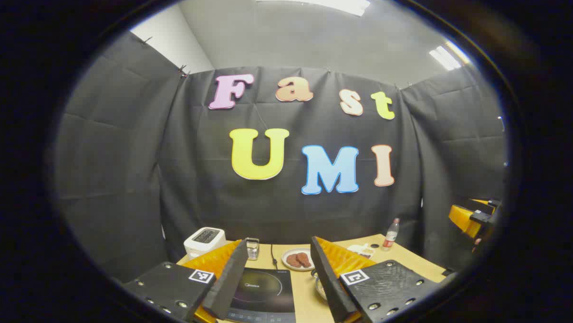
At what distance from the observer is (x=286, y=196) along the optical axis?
2.871ft

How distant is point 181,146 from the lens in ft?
2.692

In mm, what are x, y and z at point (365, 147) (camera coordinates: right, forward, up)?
(553, 960, 109)

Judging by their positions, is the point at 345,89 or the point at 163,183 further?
the point at 345,89

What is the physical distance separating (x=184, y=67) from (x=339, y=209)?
1.905 metres

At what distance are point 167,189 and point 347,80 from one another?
163.7 centimetres

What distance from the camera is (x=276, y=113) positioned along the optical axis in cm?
92.7

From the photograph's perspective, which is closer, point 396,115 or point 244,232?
point 244,232

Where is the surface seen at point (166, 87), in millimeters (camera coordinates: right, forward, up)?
(-908, 761, 656)

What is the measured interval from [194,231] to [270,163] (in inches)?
29.17

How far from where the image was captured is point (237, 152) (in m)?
0.874

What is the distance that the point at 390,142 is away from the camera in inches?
38.96

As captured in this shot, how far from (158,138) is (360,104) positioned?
1.476 metres

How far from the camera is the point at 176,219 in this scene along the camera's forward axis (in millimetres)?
772

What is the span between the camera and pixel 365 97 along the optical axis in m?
1.007

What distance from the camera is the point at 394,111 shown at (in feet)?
3.375

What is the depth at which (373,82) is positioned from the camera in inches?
40.93

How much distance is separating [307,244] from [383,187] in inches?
27.67

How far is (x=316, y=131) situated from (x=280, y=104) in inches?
12.01

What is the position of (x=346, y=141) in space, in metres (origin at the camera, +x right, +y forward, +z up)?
(0.400, 0.951, 0.154)
